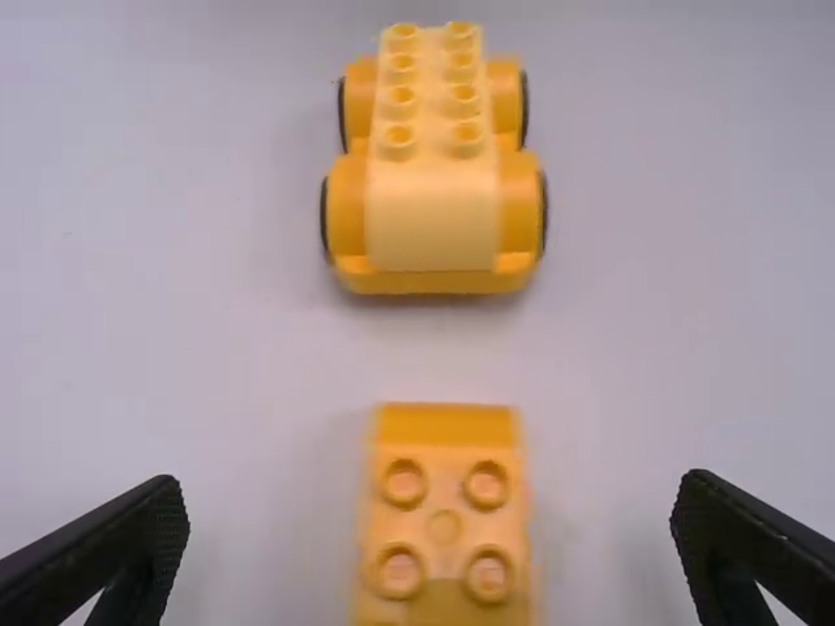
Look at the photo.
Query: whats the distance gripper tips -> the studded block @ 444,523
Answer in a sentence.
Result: The gap between the jaw tips and the studded block @ 444,523 is about 0.4 centimeters.
